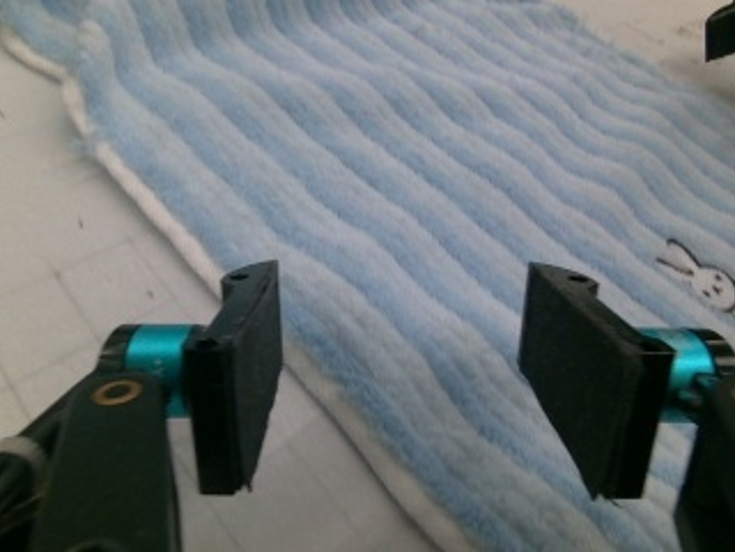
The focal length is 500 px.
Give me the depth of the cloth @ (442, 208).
16.8 cm
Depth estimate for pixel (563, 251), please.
16.8 cm
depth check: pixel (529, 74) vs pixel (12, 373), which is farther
pixel (529, 74)
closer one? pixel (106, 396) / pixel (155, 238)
pixel (106, 396)
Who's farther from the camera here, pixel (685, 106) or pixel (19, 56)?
pixel (685, 106)
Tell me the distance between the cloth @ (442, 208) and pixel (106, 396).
12.6 cm
